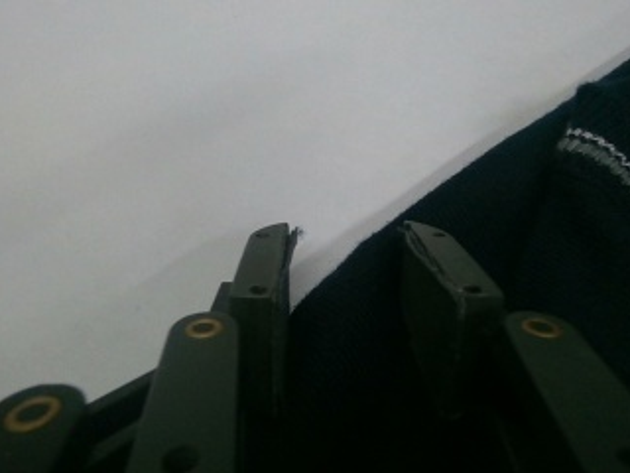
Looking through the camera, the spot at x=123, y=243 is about 0.115 meters away.
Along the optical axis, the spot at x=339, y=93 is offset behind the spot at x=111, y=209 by 0.027 meters.
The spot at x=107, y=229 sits 0.116 meters from the camera.
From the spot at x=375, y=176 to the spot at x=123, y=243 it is 0.076 meters.
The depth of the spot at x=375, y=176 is 0.132 meters.
